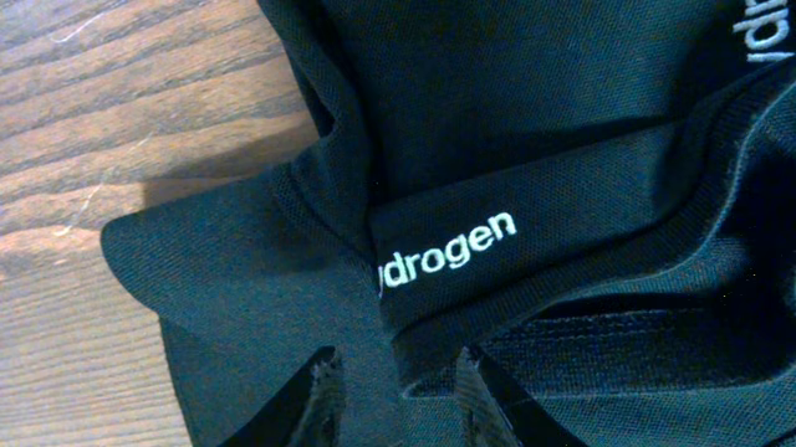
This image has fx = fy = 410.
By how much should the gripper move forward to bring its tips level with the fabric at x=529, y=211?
About 0.022 metres along the axis.
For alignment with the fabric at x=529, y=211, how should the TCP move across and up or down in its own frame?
It's 0.033 metres to the right and 0.030 metres up.
